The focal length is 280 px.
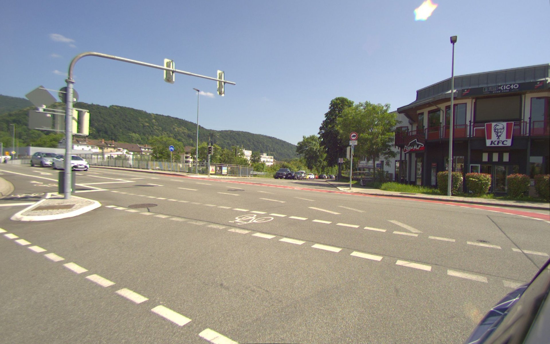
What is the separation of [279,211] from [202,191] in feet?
21.4

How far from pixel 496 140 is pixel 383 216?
16.7m

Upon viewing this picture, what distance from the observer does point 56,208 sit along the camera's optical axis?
26.9 feet

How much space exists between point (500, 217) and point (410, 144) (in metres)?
16.9

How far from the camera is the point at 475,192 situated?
17.3m

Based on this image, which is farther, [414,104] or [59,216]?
[414,104]

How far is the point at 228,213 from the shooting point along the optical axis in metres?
8.17

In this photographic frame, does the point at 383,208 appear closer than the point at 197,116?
Yes

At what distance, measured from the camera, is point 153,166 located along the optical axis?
35864 mm

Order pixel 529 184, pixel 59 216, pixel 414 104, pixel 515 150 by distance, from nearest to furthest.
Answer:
pixel 59 216
pixel 529 184
pixel 515 150
pixel 414 104

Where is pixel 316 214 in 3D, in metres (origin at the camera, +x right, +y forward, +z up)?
(1.36, 8.43, -1.30)

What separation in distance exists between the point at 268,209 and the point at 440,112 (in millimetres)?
25320

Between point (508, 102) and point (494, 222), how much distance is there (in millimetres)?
17526

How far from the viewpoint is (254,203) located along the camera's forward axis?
10470 mm

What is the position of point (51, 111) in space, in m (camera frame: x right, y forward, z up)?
(-7.42, 9.59, 1.84)

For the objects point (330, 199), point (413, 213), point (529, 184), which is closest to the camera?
point (413, 213)

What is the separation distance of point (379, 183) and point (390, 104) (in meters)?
7.00

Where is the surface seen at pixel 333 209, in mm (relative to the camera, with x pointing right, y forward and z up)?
(2091, 9500, -1311)

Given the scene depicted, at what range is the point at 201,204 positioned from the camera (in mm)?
9839

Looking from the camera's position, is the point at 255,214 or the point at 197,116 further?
the point at 197,116

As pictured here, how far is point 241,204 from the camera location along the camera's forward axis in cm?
1009

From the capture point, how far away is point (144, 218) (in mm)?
7398

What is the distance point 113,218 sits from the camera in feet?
24.0
